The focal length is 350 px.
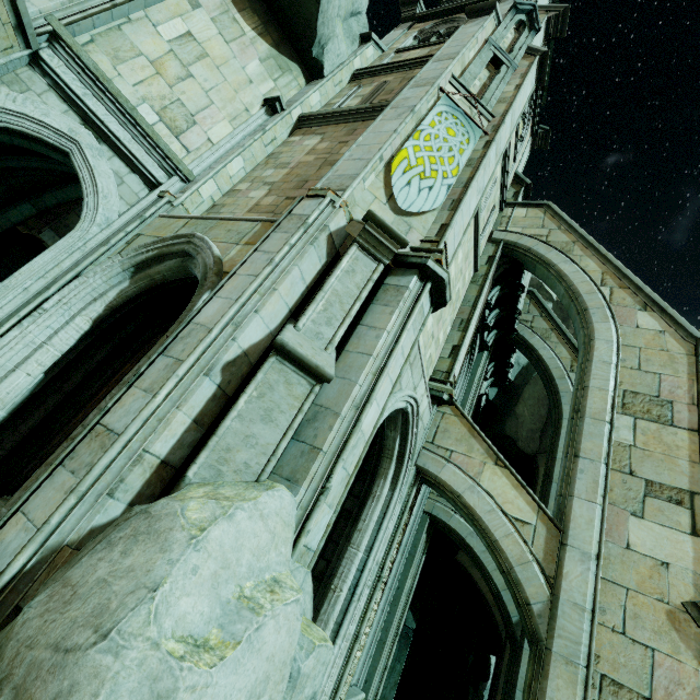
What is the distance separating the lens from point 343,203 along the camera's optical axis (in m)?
5.64

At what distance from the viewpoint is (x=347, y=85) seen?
461 inches

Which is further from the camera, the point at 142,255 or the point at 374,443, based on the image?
the point at 374,443

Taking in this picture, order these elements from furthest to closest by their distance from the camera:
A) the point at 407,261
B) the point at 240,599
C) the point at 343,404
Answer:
the point at 407,261 > the point at 343,404 > the point at 240,599

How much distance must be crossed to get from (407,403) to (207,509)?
468cm

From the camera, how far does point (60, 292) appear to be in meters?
5.99

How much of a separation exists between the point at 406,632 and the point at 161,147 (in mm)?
13919

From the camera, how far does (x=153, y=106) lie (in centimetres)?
787

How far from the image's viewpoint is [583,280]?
10.1 metres

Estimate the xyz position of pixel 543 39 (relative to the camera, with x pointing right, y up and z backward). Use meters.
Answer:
(7.50, 12.05, -13.60)

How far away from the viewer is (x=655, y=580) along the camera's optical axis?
5.86m

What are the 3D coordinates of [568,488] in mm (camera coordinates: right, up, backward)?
(4359, -2764, -6992)

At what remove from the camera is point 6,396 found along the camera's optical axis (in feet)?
17.4

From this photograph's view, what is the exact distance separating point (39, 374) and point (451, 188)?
8.24 meters

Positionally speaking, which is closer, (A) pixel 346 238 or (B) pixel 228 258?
(B) pixel 228 258

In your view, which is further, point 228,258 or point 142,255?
point 142,255

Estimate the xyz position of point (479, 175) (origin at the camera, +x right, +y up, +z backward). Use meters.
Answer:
(2.80, 3.78, -7.57)

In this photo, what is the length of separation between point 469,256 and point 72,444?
33.6ft

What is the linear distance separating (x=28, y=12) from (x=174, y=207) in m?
3.68

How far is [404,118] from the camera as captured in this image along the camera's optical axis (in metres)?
7.14

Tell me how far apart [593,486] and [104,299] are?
9.78 meters

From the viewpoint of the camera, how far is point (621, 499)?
6672 mm

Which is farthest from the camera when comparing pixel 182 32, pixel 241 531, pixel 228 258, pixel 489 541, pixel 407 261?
pixel 182 32
